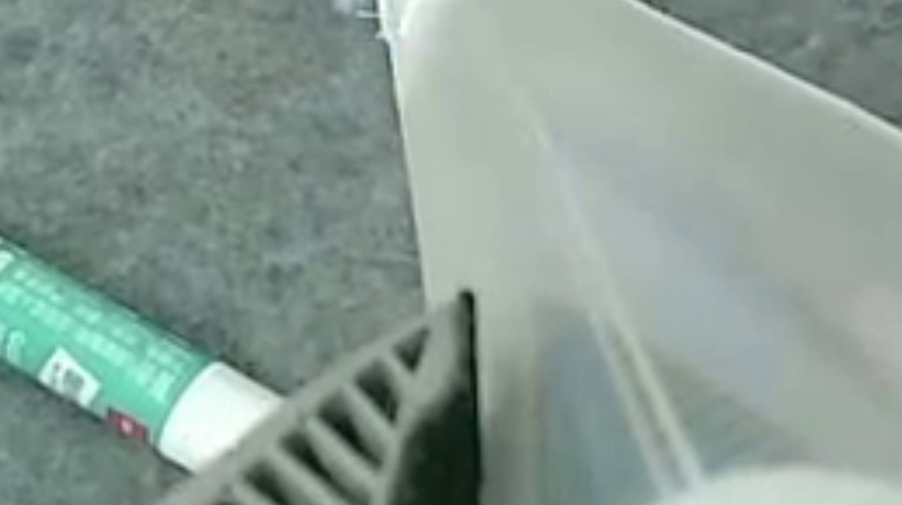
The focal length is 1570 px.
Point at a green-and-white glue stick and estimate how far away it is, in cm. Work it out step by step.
Location: (78, 339)
Endpoints: (53, 387), (106, 296)
Apparent span = sqrt((106 - 53)^2 + (387 - 296)^2) = 105 px
Real span ≈ 2.0 cm
Depth = focal length * real span / apparent span = 1570 * 2.0 / 105 = 29.9 cm
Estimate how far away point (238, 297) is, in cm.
32.6
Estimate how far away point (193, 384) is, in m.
0.304
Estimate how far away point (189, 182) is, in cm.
33.5
